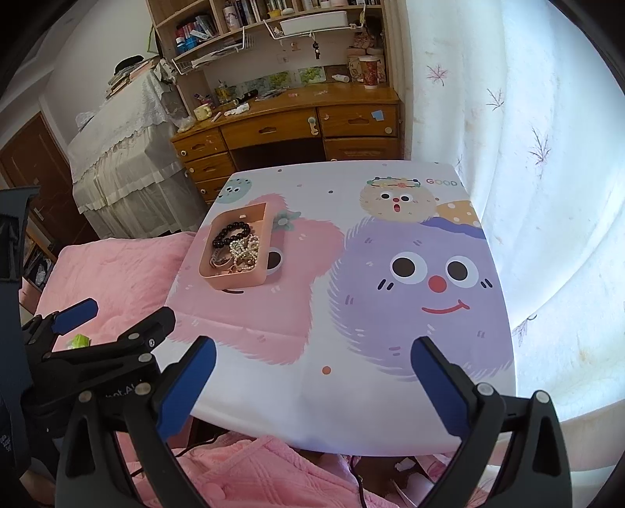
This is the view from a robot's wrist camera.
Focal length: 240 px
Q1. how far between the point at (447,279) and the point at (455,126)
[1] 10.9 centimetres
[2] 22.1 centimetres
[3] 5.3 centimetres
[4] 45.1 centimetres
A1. 4

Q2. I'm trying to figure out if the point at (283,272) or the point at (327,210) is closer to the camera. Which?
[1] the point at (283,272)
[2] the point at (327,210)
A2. 1

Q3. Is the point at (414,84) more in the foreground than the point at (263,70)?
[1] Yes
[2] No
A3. 1

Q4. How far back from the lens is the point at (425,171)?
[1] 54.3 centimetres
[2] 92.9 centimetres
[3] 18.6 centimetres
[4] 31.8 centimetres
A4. 1

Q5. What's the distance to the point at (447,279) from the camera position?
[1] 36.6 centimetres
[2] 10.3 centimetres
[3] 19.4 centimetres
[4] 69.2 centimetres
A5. 1

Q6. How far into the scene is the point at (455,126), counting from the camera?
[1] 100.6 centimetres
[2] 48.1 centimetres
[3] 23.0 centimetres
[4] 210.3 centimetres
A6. 2

